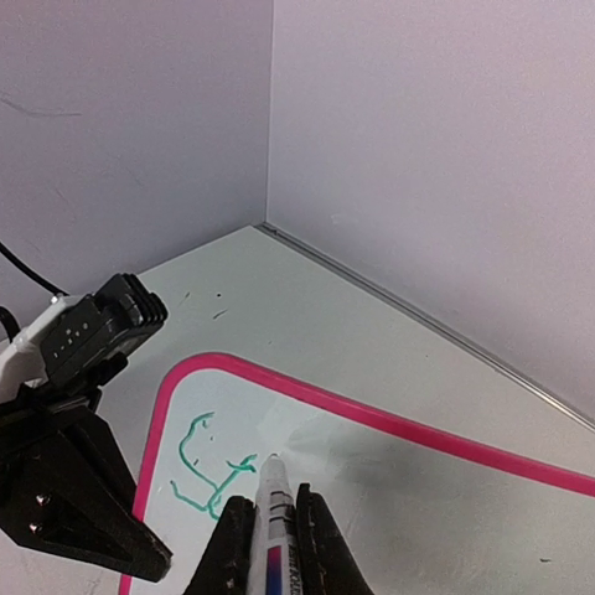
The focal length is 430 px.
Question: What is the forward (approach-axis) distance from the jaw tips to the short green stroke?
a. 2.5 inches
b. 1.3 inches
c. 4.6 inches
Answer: a

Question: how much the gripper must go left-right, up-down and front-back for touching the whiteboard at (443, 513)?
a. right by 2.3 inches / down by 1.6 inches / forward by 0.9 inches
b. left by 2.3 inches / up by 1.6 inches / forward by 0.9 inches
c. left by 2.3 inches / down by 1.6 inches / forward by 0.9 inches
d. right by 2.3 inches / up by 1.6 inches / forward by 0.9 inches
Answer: a

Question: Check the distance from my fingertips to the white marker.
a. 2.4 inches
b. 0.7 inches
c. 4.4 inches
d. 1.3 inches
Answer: d

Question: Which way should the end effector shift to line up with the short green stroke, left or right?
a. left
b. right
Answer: a

